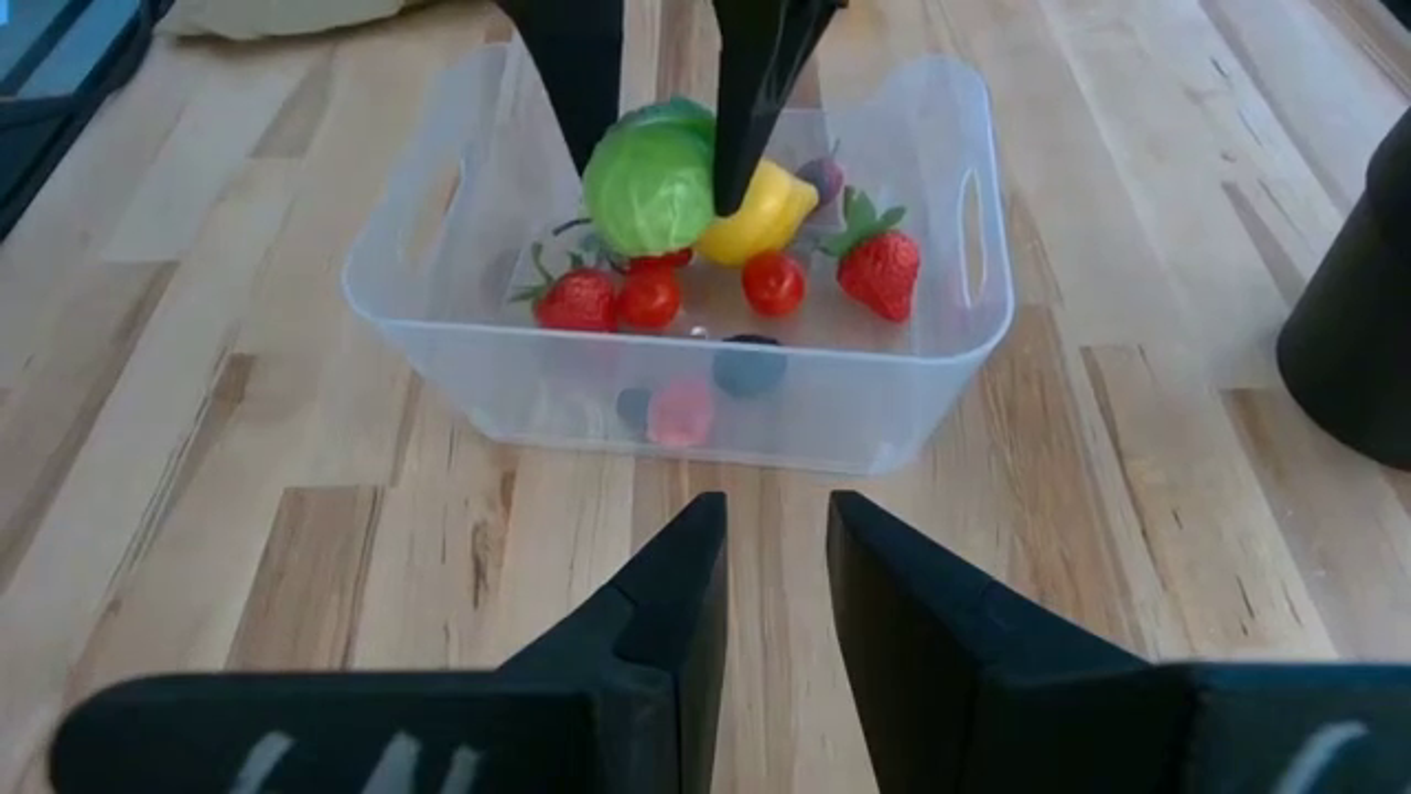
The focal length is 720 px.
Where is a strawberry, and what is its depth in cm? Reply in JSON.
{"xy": [874, 250], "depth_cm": 28.4}
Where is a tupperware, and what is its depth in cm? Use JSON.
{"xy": [481, 188], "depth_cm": 30.8}
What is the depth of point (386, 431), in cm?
27.8
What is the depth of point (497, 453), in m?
0.272
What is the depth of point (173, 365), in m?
0.297
